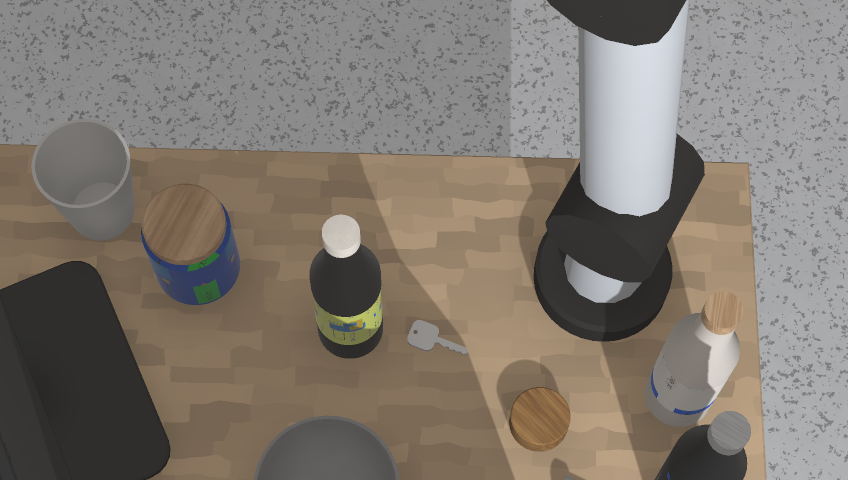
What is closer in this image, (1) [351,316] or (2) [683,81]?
(1) [351,316]

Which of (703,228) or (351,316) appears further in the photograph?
(703,228)

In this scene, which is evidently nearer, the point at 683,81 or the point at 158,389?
the point at 158,389

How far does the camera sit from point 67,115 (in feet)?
8.371

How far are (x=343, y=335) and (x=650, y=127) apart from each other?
384mm

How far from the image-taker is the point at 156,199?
4.646ft

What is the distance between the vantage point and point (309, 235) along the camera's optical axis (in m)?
1.527

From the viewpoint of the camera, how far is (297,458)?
143.2cm

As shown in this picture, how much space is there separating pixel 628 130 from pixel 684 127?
1.421m

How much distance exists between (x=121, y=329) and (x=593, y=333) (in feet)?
1.401

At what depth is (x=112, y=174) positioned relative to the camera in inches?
59.98

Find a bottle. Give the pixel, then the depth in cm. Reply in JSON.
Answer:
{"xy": [710, 451], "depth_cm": 124.4}

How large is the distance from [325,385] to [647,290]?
0.303 meters

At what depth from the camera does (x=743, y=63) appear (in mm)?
2596

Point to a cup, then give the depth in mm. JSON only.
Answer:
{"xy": [87, 177], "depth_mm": 1527}

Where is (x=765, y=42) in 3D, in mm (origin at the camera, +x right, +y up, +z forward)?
(546, 316, 2611)

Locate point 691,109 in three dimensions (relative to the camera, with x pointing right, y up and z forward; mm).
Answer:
(420, 205, 2565)

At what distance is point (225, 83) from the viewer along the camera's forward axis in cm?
257.5

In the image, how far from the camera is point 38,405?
4.293 ft
